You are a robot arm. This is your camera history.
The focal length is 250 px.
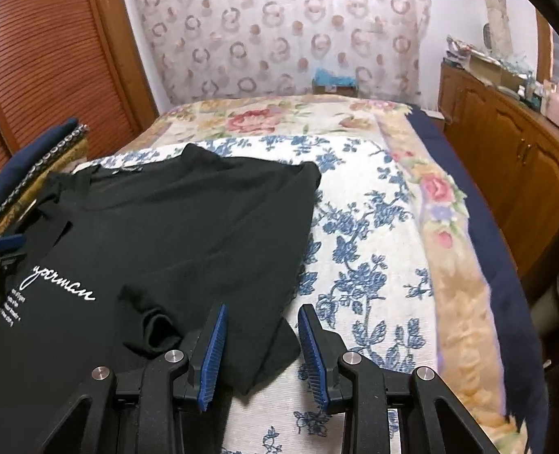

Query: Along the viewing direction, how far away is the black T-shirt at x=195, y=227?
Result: Around 0.194 m.
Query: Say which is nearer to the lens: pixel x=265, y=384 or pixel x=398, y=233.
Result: Looks like pixel x=265, y=384.
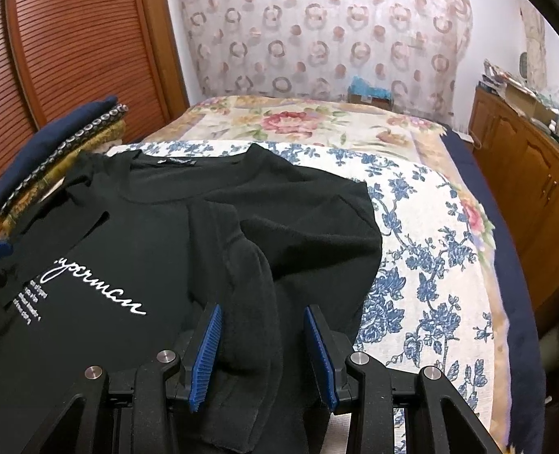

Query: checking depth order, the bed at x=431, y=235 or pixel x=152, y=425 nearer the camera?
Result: Closer: pixel x=152, y=425
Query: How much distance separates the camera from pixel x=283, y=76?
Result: I'd estimate 1.737 m.
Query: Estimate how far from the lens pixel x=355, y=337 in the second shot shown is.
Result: Around 0.131 m.
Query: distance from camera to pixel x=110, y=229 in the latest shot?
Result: I'd say 0.209 m.
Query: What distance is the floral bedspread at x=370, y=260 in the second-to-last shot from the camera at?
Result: Roughly 0.162 m from the viewpoint.
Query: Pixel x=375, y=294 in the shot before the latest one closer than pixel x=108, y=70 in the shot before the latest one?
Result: Yep
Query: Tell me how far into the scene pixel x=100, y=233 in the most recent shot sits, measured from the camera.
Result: The depth is 0.206 m.
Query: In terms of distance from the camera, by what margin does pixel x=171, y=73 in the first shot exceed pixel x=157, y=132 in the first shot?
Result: The gap is 0.669 m.
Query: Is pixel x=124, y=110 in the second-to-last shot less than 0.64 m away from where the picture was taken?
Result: Nope
